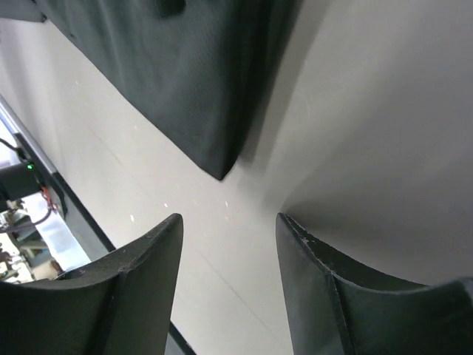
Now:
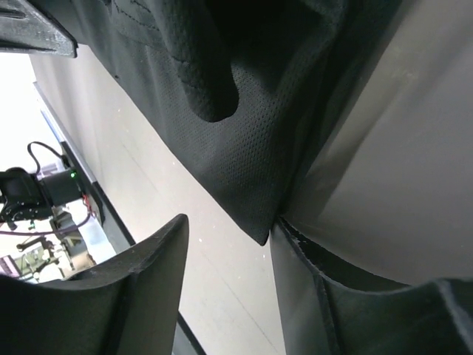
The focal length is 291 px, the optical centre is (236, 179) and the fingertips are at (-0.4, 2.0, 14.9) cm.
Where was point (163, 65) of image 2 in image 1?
[119, 10]
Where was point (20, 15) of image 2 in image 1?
out of view
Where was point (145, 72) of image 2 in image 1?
[99, 24]
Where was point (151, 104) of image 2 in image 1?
[107, 56]
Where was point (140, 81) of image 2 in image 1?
[95, 34]
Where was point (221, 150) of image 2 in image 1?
[176, 79]
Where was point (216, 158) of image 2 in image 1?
[171, 90]
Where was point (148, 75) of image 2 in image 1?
[103, 26]
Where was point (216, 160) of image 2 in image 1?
[172, 91]
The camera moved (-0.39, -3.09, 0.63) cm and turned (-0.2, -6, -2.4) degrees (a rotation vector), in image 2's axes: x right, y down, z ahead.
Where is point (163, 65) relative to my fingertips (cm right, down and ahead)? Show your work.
Match in image 1: (119, 10)
Lens distortion: small
Without the rotation = (119, 10) rotated by (0.2, 6, 2.4) degrees = (160, 10)
Disparity in y = 10 - 65 = -55 px
Pixels from centre = 10 - 179 = -169 px
Depth = (focal length * move down - pixels from centre * move ahead) / disparity = (291 * (-3.09) - (-169) * 0.63) / (-55) = (-899.19 - (-106.47)) / (-55) = -792.72 / (-55) = 14.4 cm
Right of the camera = (x - centre x) * depth / focal length = (163 - 236) * 14.4 / 291 = -3.6 cm
Down from the camera = (y - centre y) * depth / focal length = (65 - 179) * 14.4 / 291 = -5.6 cm
From the fingertips = (right, down, depth) - fingertips = (-3.6, -5.6, 14.4) - (-0.4, 2.0, 14.9) = (-3.2, -7.6, -0.5) cm
Would closing now pinch that exact spot? no
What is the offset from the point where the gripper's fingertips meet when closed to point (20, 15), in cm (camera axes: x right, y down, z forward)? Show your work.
Match in image 1: out of view, so can't triangulate
Depth by eye ~ 19.2 cm
Right of the camera ~ -14.5 cm
Down from the camera ~ -11.0 cm
From the fingertips = (right, down, depth) - fingertips = (-14.5, -11.0, 19.2) - (-0.4, 2.0, 14.9) = (-14.1, -13.0, 4.3) cm
Would closing now pinch that exact spot? no
